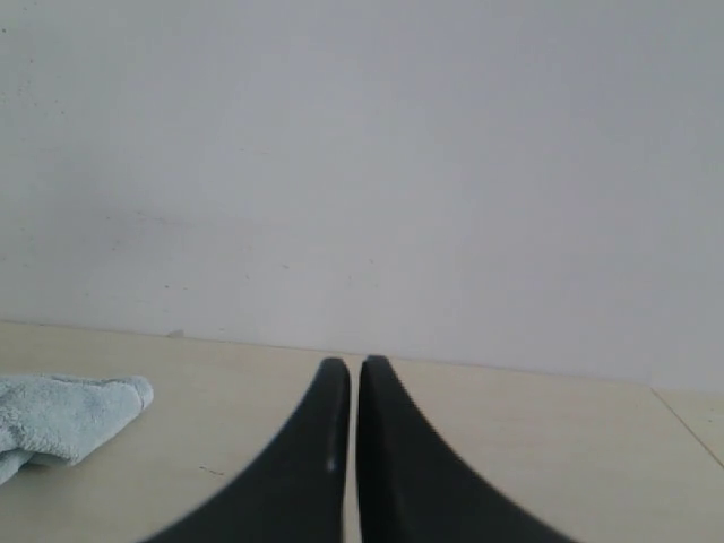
What's the depth of the towel @ (x=62, y=413) in this frame?
=> 0.507 m
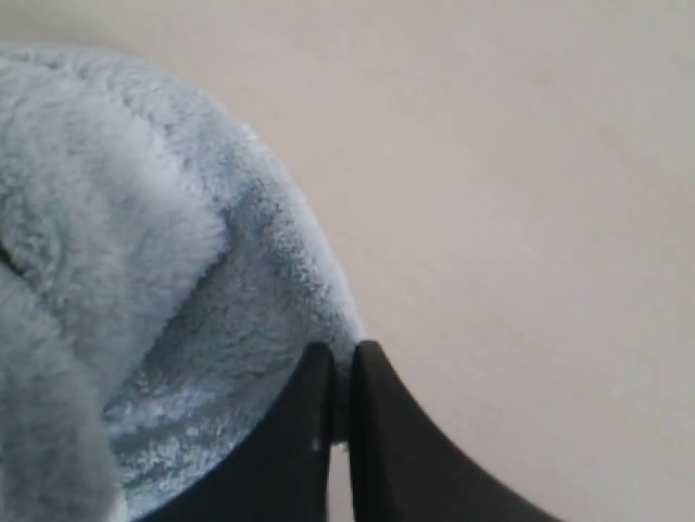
What's the depth of the towel @ (x=140, y=261) in this frame?
=> 0.131 m
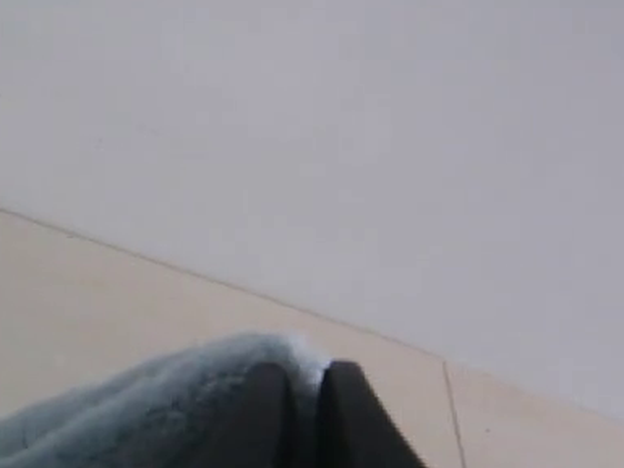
What's the depth of the point at (x=368, y=104) in this frame?
=> 0.589 m
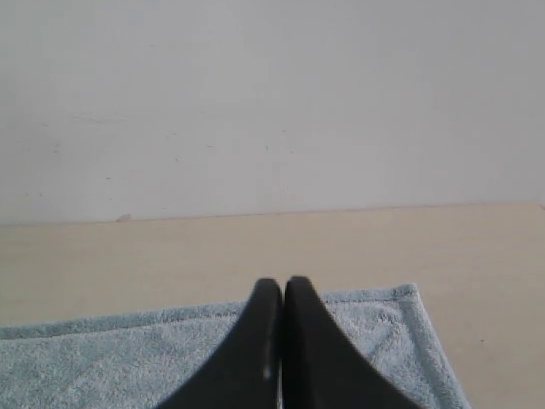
What's the depth of the wall @ (x=288, y=82) in this frame?
=> 0.648 m
